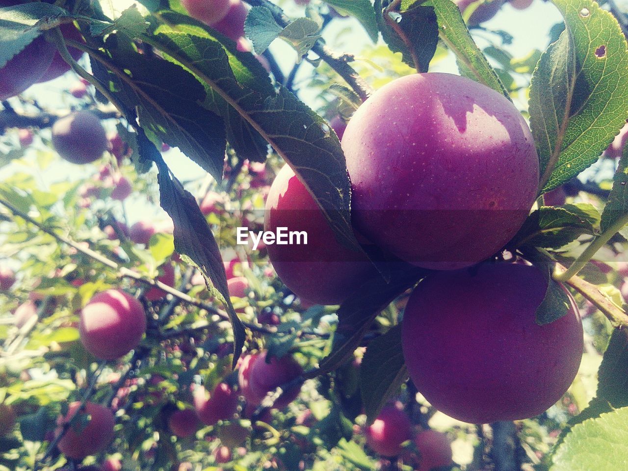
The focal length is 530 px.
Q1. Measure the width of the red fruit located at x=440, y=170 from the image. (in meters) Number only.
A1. 0.040

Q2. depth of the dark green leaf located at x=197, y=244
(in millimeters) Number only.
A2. 131

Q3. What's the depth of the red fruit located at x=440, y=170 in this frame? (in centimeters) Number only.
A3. 10.3

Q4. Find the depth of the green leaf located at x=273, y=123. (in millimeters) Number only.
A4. 117

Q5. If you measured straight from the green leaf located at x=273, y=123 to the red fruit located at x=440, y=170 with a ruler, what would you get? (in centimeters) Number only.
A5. 3.8

